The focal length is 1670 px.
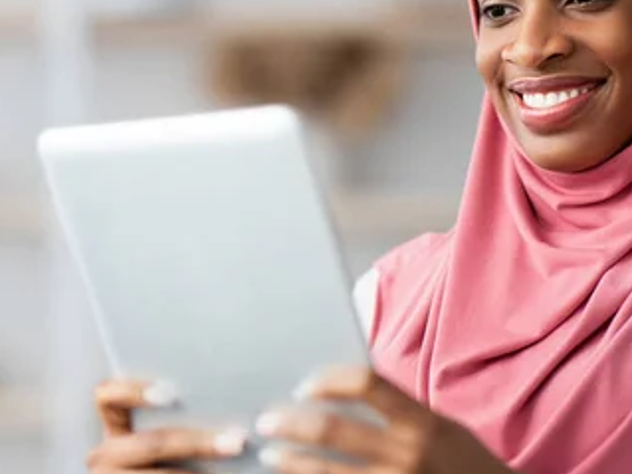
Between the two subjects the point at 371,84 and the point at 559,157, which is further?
the point at 371,84

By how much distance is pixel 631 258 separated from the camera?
1414 mm

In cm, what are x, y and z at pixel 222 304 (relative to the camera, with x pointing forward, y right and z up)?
(110, -6, -4)

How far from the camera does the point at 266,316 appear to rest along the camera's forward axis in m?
1.07

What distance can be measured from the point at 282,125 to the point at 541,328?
1.48 feet

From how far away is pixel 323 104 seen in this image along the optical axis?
3.81 meters

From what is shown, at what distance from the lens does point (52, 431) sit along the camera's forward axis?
3.72 metres

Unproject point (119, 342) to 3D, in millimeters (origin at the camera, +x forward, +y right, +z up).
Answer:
(1163, -137, -73)

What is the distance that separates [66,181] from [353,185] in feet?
9.17

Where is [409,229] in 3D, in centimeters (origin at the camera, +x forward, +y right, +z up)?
(379, 21, 2)

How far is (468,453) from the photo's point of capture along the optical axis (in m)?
1.03

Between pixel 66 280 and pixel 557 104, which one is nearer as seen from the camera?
pixel 557 104

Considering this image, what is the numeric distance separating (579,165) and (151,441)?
0.50m

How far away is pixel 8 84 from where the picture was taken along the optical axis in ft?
12.8

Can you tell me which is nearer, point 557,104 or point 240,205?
point 240,205

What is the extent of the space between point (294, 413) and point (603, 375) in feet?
1.22

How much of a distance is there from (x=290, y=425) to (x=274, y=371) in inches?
2.0

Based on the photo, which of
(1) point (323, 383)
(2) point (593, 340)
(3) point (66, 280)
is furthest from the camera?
(3) point (66, 280)

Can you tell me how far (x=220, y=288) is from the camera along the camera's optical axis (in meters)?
1.10

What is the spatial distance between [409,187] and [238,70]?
512mm

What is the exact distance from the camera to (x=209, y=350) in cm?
111

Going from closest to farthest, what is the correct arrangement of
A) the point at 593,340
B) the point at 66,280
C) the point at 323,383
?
the point at 323,383 < the point at 593,340 < the point at 66,280

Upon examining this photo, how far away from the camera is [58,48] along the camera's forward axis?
12.0ft
